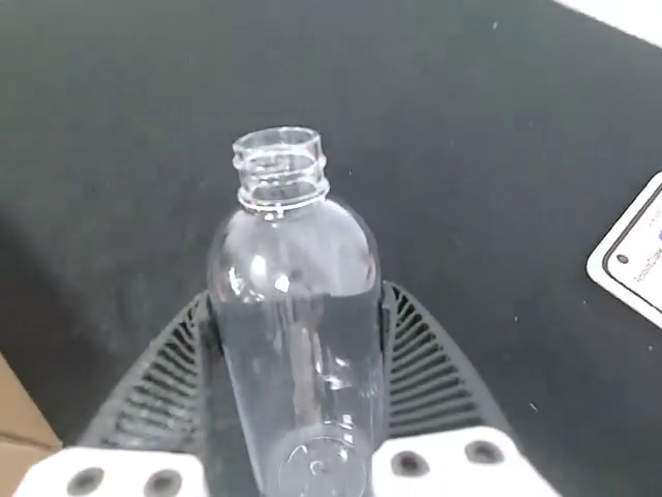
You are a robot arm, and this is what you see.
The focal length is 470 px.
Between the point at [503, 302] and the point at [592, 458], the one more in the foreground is the point at [592, 458].
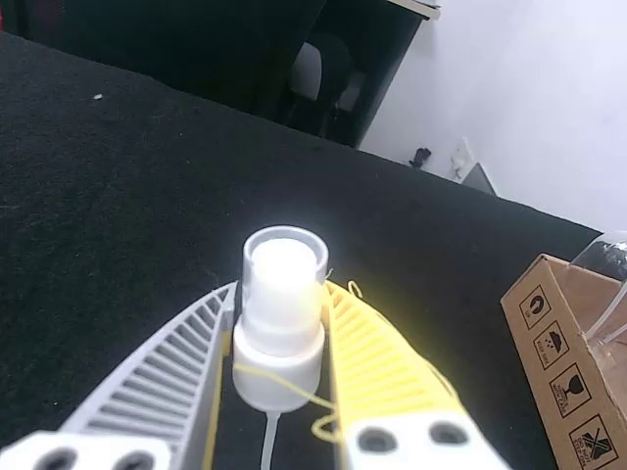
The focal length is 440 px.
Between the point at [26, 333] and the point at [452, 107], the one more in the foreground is the point at [26, 333].
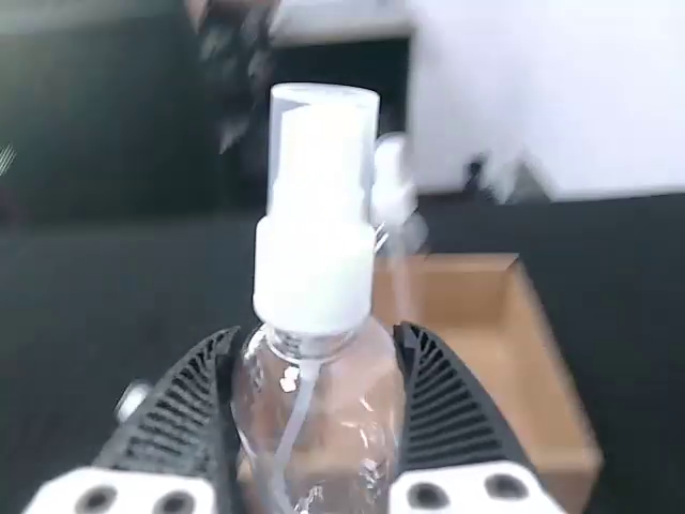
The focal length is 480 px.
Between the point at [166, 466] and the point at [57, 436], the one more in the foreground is the point at [166, 466].
